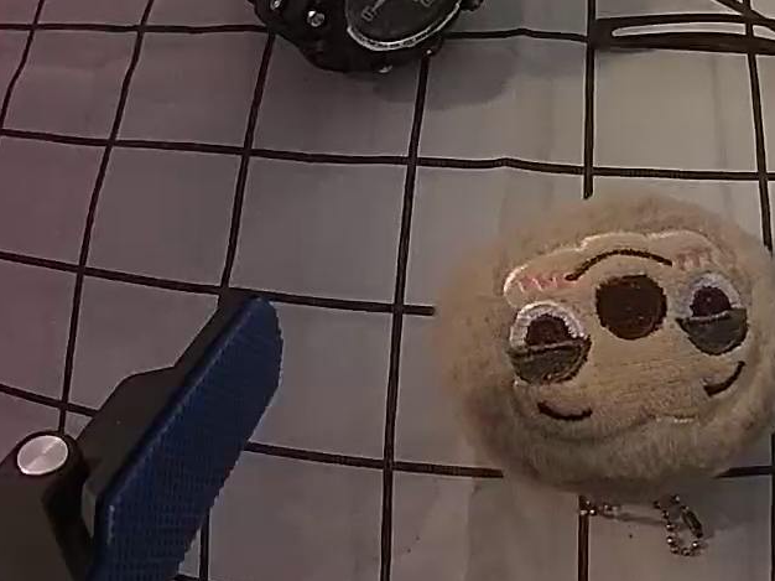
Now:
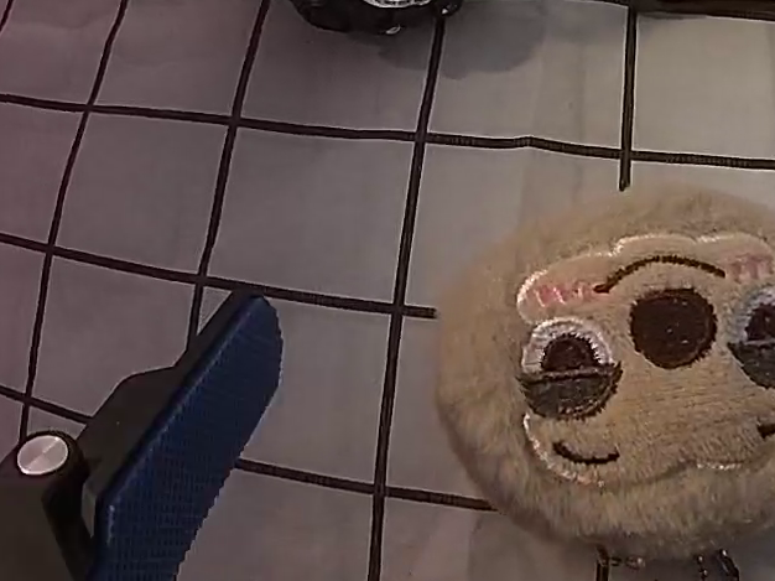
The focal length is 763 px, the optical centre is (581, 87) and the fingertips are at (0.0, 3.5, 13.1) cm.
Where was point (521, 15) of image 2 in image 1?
[495, 54]
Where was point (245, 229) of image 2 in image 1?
[260, 245]
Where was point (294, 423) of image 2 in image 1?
[310, 407]
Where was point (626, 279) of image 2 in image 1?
[591, 269]
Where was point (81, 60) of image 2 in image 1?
[100, 99]
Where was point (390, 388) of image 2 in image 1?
[395, 374]
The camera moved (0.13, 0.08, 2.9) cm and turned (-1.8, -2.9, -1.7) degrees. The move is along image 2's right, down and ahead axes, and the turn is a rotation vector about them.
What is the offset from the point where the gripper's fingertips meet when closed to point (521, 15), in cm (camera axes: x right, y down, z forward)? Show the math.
Match in image 1: (495, 54)
Lens distortion: too large to triangulate
Estimated depth ≈ 18.3 cm
Right of the camera = (x - centre x) * depth / focal length = (521 - 581) * 18.3 / 763 = -1.4 cm
Down from the camera = (y - centre y) * depth / focal length = (15 - 87) * 18.3 / 763 = -1.7 cm
From the fingertips = (right, down, depth) - fingertips = (-1.4, -1.7, 18.3) - (0.0, 3.5, 13.1) = (-1.4, -5.2, 5.2) cm
Between the fingers? no
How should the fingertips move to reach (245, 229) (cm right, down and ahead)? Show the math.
Match in image 1: (260, 245)
Lens distortion: noticeable, but triangulation still works here
Without the rotation = (260, 245) rotated by (1.8, 2.9, 1.7) degrees = (302, 209)
Disparity in x = 302 - 245 = 57 px
Pixels from centre = 302 - 581 = -279 px
Depth = (focal length * move right - pixels from centre * move ahead) / disparity = (763 * 0.13 - (-279) * 2.9) / 57 = (99.19 - (-809.1)) / 57 = 908.29 / 57 = 15.9 cm
Right of the camera ≈ -7.6 cm
Down from the camera ≈ 3.2 cm
From the fingertips = (right, down, depth) - fingertips = (-7.6, 3.2, 15.9) - (0.0, 3.5, 13.1) = (-7.6, -0.3, 2.8) cm
Between the fingers? no
